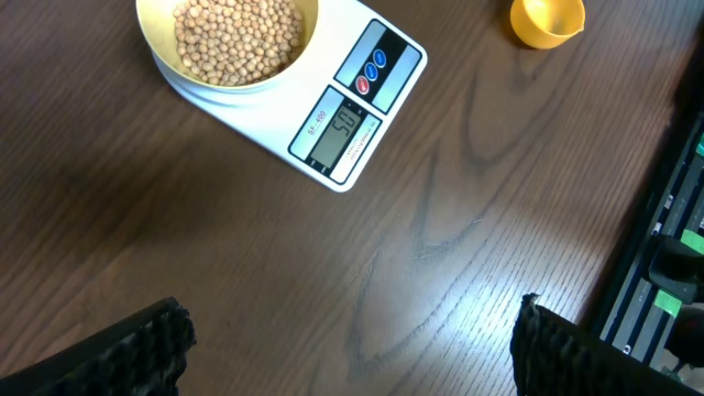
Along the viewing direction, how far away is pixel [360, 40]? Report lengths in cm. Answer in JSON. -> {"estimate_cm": 30.8}
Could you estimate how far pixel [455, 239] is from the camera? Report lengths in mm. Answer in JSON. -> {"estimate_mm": 323}
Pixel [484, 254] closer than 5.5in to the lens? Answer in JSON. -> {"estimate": false}
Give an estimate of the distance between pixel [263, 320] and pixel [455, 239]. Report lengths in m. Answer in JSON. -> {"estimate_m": 0.182}
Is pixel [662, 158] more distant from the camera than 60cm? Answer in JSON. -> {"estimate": false}
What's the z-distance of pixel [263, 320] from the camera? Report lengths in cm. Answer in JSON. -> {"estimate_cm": 30.0}
